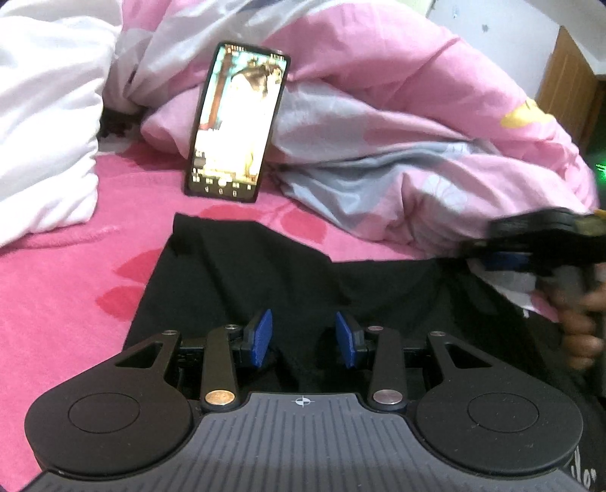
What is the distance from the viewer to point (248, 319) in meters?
0.144

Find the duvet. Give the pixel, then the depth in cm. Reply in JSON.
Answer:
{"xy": [398, 125], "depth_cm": 24.6}

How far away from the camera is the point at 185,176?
0.798 feet

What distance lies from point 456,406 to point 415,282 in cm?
17.7

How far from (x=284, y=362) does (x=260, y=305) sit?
3.8 centimetres

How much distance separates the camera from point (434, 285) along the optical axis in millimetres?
227

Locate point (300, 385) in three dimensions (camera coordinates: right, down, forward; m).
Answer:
(-0.001, 0.064, 0.119)

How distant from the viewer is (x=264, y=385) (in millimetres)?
119

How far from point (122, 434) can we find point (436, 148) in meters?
0.312

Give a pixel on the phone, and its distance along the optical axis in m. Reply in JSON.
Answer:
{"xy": [237, 121], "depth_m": 0.237}

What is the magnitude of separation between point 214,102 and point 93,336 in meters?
0.214

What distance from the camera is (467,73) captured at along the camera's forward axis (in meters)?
0.218

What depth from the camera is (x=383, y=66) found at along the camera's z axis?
0.218 m

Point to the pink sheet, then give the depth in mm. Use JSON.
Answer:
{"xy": [64, 287], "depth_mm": 118}

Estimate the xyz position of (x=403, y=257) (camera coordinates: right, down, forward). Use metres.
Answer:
(0.098, 0.011, 0.265)

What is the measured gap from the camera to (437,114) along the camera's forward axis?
251mm

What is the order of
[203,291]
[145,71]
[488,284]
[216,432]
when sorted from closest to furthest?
[216,432]
[203,291]
[145,71]
[488,284]

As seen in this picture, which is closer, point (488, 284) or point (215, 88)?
point (215, 88)

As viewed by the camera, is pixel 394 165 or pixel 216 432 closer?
pixel 216 432

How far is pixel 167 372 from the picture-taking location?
0.222 feet
